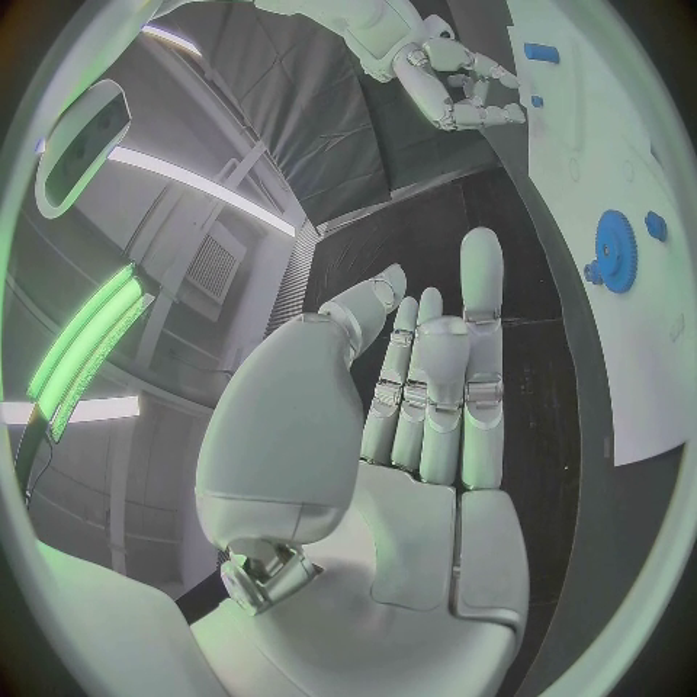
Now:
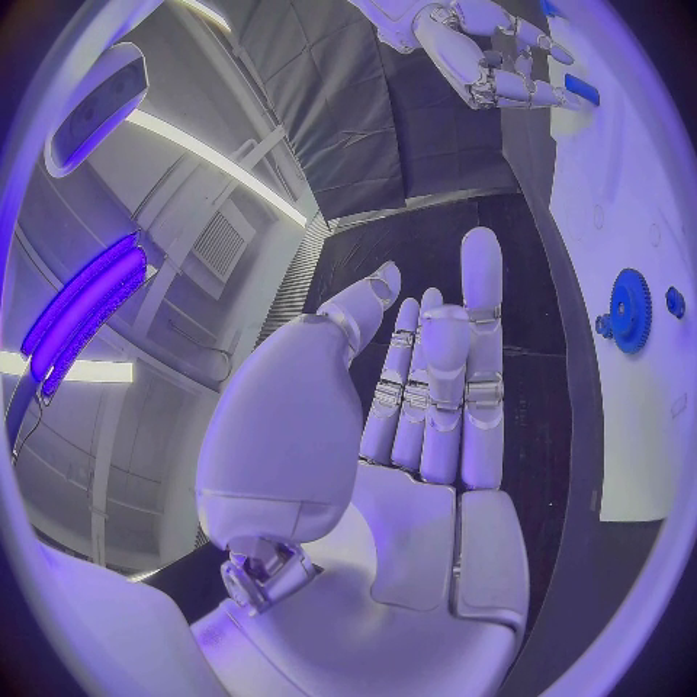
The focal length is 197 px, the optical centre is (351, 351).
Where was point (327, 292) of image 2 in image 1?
[323, 295]
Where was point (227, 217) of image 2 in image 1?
[217, 238]
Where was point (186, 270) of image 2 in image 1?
[182, 298]
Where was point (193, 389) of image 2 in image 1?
[201, 413]
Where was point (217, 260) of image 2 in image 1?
[211, 283]
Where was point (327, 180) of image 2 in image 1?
[311, 187]
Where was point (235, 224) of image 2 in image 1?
[226, 244]
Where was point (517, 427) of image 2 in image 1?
[524, 397]
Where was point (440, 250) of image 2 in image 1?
[429, 236]
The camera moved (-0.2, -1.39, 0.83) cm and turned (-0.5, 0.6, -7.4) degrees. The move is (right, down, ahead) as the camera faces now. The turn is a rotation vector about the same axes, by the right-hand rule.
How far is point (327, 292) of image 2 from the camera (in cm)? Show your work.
Match in image 1: (323, 295)
Lens distortion: too large to triangulate
Depth ≈ 109.7 cm
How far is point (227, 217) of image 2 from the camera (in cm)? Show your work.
Match in image 1: (217, 238)
Lens distortion: too large to triangulate
Depth ≈ 147.2 cm
